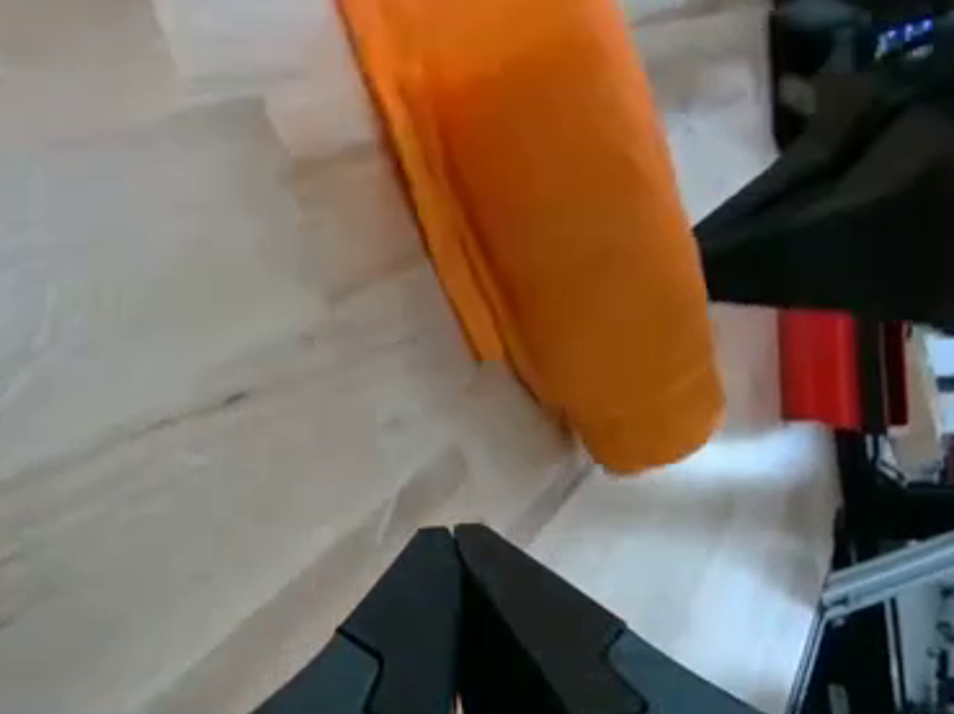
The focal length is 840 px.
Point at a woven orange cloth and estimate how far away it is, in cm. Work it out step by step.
Pixel: (488, 29)
Edge pixels: (429, 244), (668, 155)
Apparent size = √((668 - 429)² + (244 - 155)²) = 255 px
Actual size ≈ 6.2 cm
Depth = focal length × actual size / apparent size = 840 × 6.2 / 255 = 20.4 cm
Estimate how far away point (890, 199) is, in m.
0.211
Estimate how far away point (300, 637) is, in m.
0.170
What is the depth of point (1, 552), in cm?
12.2
